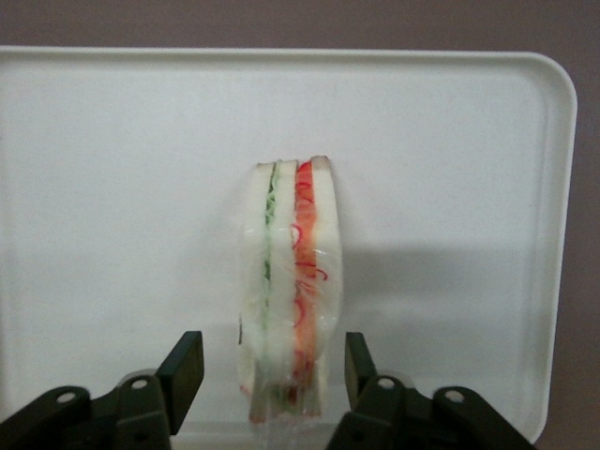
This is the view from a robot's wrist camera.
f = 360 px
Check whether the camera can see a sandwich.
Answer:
yes
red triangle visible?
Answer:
no
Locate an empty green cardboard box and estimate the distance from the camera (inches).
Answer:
I can't answer that: there isn't an empty green cardboard box in the photo.
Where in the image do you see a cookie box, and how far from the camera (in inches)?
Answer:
This photo doesn't show any cookie box.
